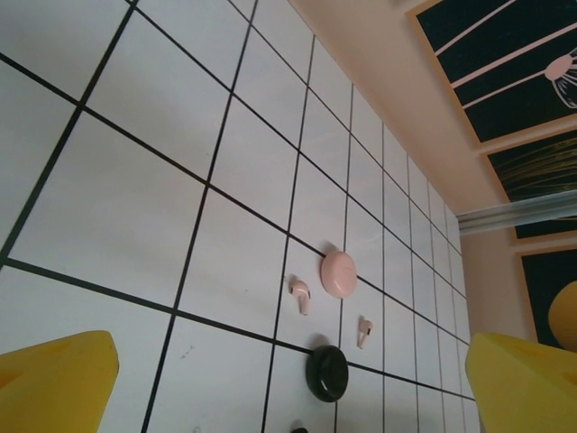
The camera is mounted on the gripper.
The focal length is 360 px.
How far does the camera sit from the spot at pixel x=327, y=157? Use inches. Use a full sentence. The spot at pixel x=327, y=157 has a depth from the camera of 17.2 in.
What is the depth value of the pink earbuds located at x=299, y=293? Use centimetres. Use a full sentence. The pink earbuds located at x=299, y=293 has a depth from the camera of 32.8 cm.
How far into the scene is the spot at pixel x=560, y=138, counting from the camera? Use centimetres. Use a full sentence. The spot at pixel x=560, y=138 appears at a camera distance of 63.9 cm.
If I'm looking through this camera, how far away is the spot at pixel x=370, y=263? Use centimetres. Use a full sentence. The spot at pixel x=370, y=263 is at a depth of 46.3 cm.
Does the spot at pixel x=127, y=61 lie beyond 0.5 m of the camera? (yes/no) no
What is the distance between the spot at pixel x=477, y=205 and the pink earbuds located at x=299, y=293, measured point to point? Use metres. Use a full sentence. A straight line from the spot at pixel x=477, y=205 to the pink earbuds located at x=299, y=293 would be 0.705 m long.
